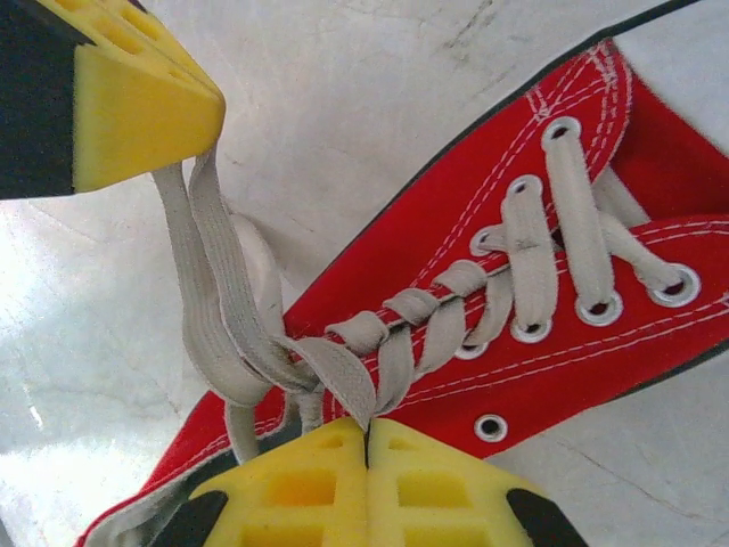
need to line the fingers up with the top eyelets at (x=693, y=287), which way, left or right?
It's right for the top eyelets at (x=693, y=287).
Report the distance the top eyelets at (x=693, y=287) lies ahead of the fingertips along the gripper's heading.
18 mm forward.
